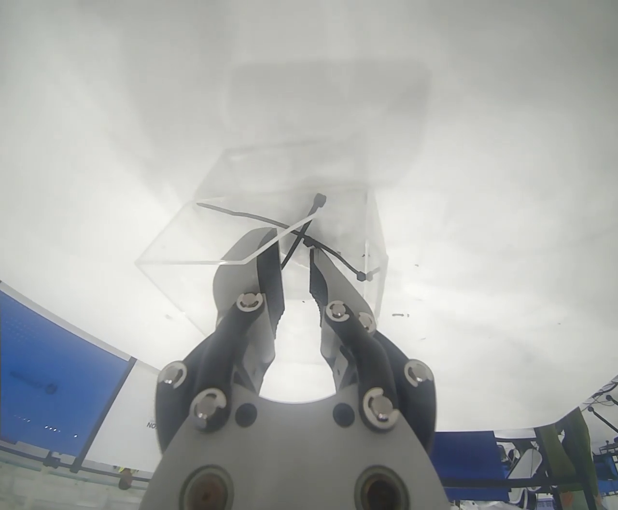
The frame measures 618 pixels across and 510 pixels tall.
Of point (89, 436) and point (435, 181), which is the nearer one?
point (435, 181)

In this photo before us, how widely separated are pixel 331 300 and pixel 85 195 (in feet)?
0.476

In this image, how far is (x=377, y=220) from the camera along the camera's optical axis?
0.110 meters

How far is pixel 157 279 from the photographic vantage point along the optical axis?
174 mm

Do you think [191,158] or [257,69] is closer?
[257,69]

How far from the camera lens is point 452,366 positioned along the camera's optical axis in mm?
219

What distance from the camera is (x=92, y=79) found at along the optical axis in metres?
0.080

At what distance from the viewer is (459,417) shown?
0.362 m

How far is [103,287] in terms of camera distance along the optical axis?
0.645 ft

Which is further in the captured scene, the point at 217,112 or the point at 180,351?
the point at 180,351

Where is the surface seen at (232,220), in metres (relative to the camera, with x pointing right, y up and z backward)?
(-0.036, 0.018, -0.122)

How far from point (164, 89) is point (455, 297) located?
0.183 m

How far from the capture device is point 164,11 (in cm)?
6.4

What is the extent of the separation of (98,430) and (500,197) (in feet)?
11.305

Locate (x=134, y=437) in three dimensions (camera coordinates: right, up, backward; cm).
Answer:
(-184.1, -202.9, -240.2)

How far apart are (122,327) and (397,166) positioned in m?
0.323

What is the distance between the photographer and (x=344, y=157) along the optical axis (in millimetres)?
91
